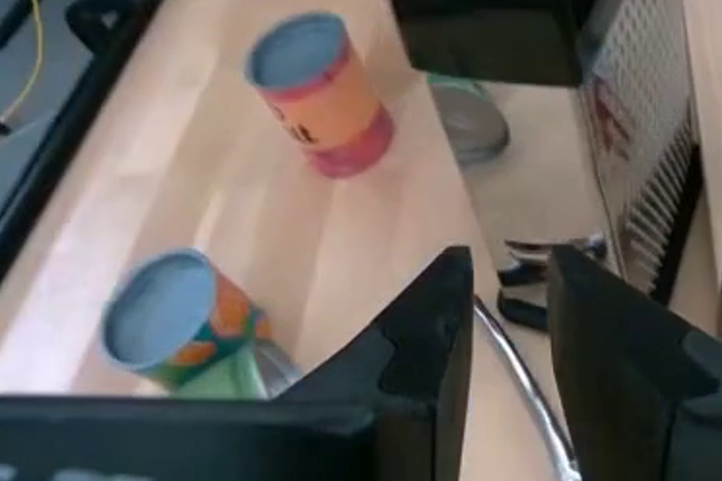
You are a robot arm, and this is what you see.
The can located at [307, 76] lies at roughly 36 cm from the camera.
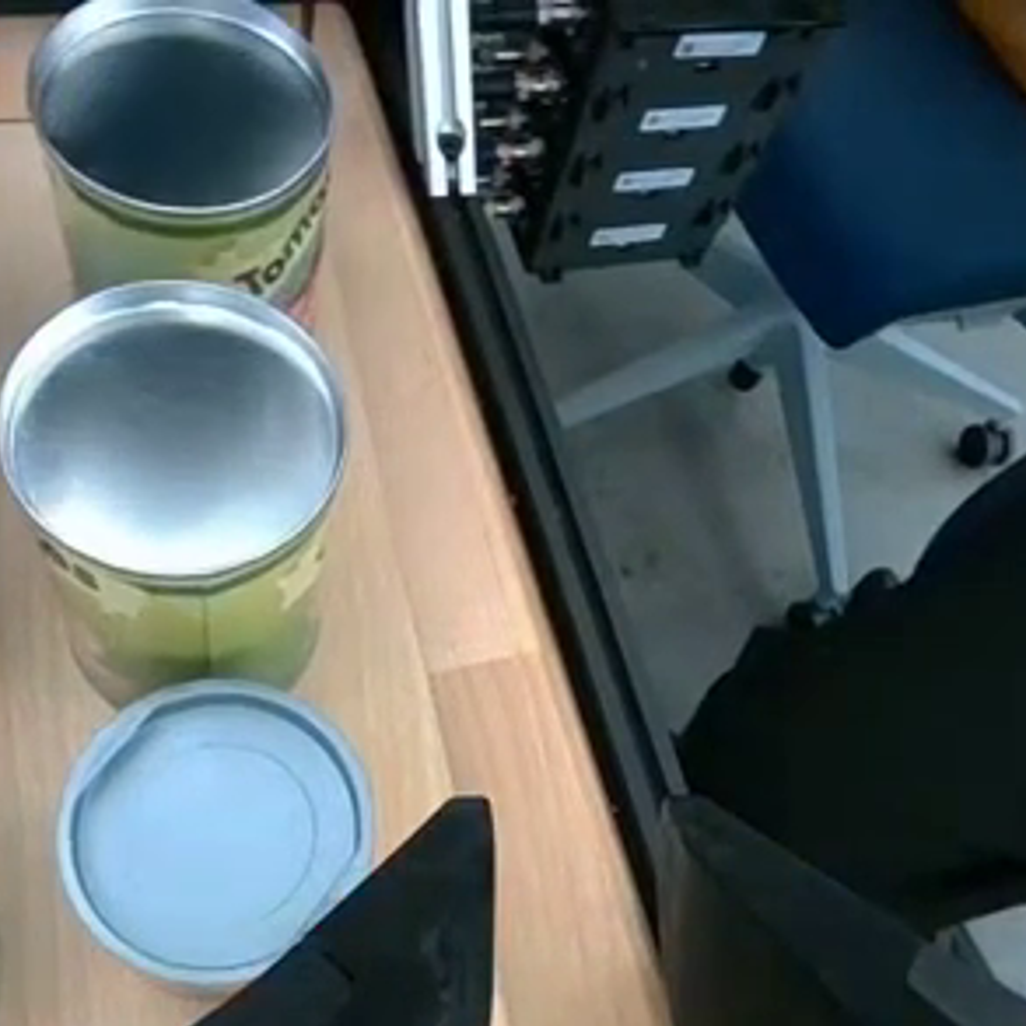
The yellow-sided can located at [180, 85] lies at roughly 25 cm from the camera.
